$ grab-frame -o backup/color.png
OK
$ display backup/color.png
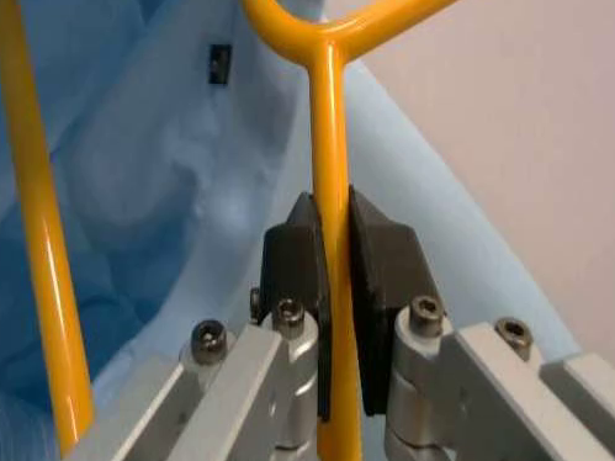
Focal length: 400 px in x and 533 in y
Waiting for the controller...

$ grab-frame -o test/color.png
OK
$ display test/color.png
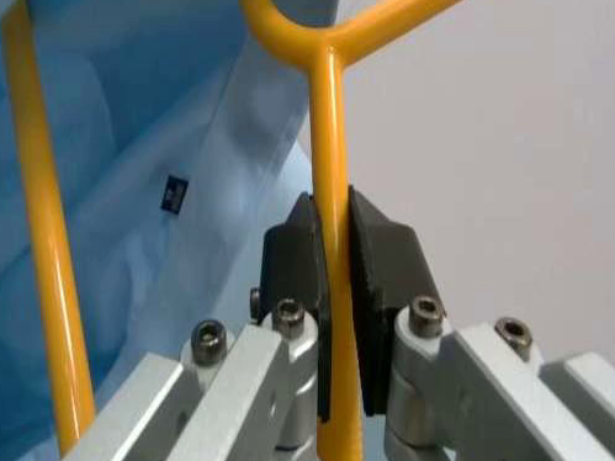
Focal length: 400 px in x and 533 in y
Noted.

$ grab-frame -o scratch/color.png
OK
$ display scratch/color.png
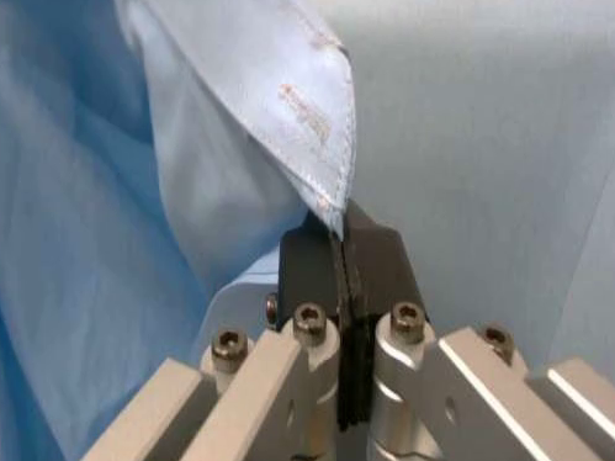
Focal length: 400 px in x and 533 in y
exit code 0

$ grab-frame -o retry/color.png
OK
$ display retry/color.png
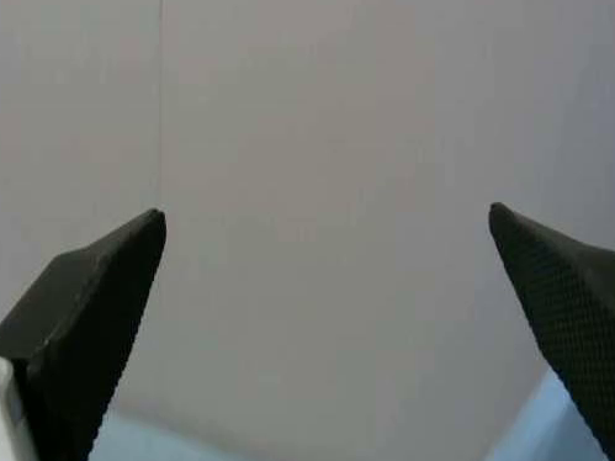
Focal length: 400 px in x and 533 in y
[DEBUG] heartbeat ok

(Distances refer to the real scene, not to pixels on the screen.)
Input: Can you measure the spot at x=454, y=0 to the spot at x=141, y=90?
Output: About 42.8 centimeters.
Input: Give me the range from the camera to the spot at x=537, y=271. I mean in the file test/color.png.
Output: Estimated at 55.6 centimeters.
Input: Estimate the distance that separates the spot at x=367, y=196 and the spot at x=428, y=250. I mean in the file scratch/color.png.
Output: It comes to 9.8 centimeters.
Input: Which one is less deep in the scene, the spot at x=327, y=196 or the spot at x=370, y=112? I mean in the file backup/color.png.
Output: the spot at x=327, y=196
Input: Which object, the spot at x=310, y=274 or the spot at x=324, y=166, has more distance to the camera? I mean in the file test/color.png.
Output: Probably the spot at x=324, y=166.
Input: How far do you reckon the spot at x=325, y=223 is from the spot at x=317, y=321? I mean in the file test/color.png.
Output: About 3.5 centimeters apart.
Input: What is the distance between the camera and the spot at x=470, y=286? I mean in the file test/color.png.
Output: About 57.5 centimeters.
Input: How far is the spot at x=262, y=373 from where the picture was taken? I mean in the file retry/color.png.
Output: The camera is 61.4 centimeters from the spot at x=262, y=373.
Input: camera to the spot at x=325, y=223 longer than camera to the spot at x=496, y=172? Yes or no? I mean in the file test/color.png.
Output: No
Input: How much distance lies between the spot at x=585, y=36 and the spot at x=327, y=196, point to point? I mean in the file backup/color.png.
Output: Somewhere around 51.3 centimeters.
